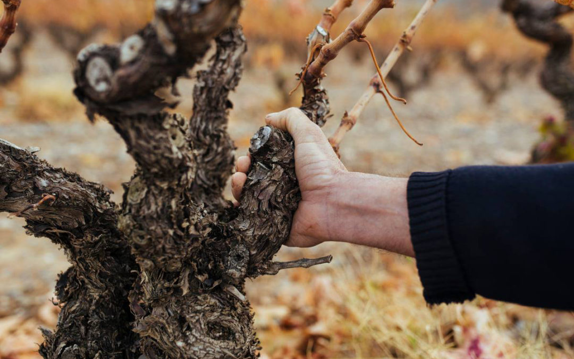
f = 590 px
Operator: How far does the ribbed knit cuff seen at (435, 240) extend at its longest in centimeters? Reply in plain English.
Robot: At full length, the ribbed knit cuff seen at (435, 240) measures close to 10.4 cm.
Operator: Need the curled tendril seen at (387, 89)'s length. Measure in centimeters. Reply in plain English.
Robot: Along its longest axis, the curled tendril seen at (387, 89) measures 10.7 cm.
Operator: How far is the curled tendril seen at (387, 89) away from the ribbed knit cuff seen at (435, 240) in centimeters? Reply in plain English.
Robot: From the curled tendril seen at (387, 89) to the ribbed knit cuff seen at (435, 240) it is 14.1 cm.
